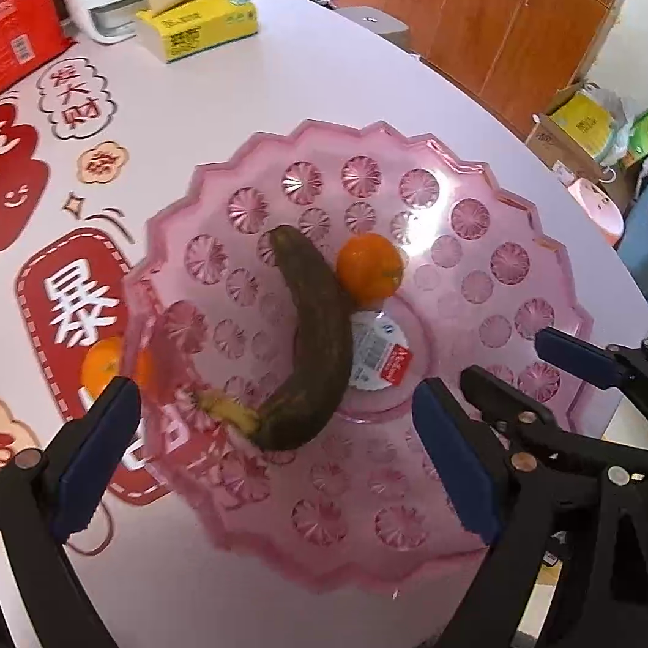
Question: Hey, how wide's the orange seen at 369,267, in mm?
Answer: My estimate is 43 mm.

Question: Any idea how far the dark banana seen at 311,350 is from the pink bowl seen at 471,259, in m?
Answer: Looks like 0.134 m.

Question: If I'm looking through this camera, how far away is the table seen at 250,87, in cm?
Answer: Roughly 36.4 cm from the viewpoint.

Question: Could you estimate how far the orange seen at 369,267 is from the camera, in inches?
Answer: 8.7 in from the camera.

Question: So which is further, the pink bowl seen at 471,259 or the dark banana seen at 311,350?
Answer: The more distant is the pink bowl.

